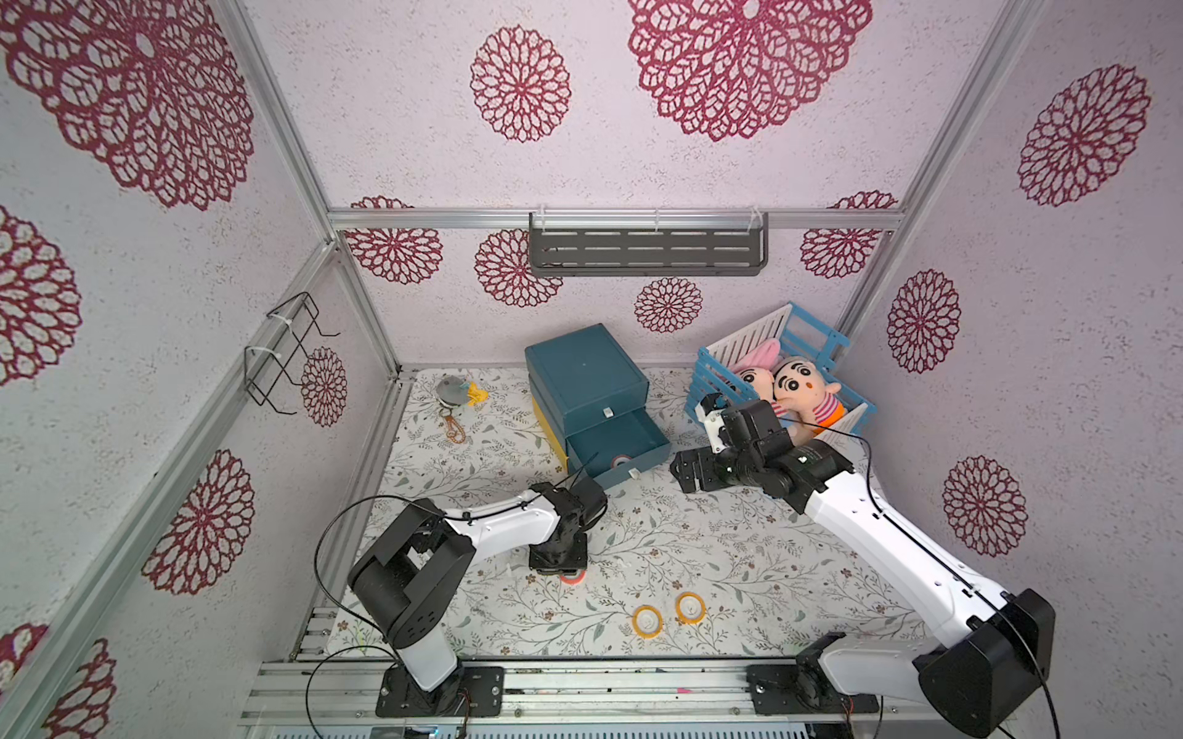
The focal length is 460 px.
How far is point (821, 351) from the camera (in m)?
1.071
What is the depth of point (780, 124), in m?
0.836
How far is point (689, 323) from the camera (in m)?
1.201
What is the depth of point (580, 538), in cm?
82.6
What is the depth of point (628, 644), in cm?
80.9
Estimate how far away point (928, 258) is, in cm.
92.0
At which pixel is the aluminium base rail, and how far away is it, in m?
(537, 692), 0.768 m
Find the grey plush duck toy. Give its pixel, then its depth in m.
(451, 390), 1.109 m
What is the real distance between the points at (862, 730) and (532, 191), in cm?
111.8
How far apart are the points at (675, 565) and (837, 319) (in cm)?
76.8
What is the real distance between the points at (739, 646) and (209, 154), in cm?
114.7
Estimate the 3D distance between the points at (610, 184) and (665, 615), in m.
0.837
